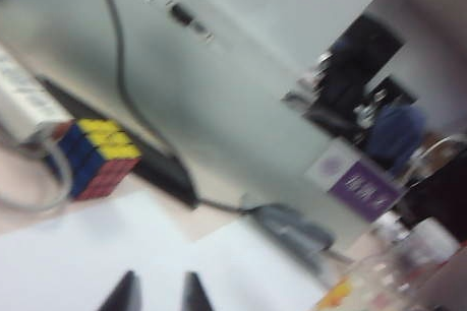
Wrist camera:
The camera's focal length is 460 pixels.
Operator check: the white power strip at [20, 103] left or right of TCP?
Pretty sure it's left.
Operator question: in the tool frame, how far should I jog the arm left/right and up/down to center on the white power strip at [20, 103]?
It's 17.4 centimeters to the left and 14.5 centimeters down.
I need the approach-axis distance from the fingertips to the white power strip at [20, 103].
Still 32.2 centimeters.
